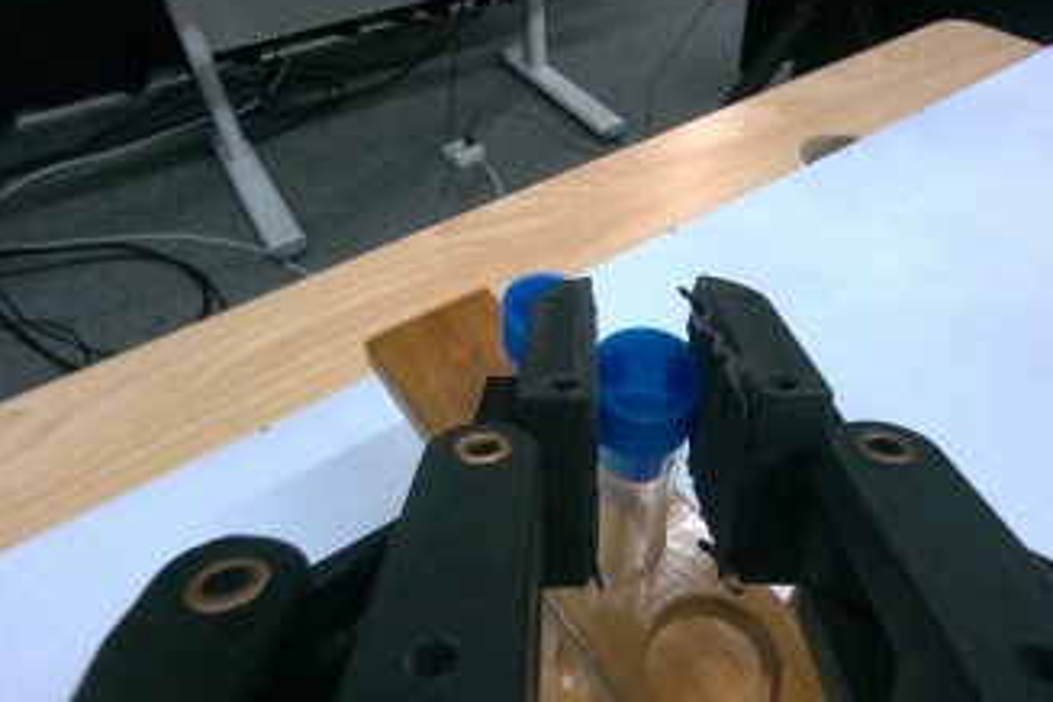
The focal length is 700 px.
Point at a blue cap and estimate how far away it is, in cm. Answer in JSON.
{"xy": [645, 355], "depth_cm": 9.6}
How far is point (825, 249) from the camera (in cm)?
32.6
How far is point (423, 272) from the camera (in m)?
0.349
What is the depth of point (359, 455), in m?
0.248
